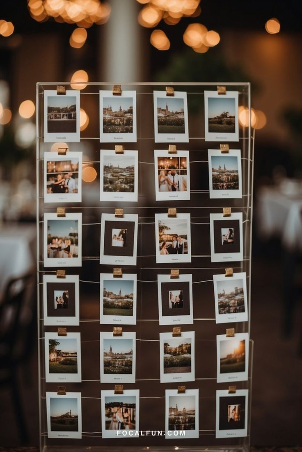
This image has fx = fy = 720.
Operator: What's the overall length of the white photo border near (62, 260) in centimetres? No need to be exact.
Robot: around 11 centimeters
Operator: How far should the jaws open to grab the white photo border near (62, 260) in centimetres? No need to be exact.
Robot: around 8 centimeters
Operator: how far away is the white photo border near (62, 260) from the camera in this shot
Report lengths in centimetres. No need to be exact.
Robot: around 144 centimeters
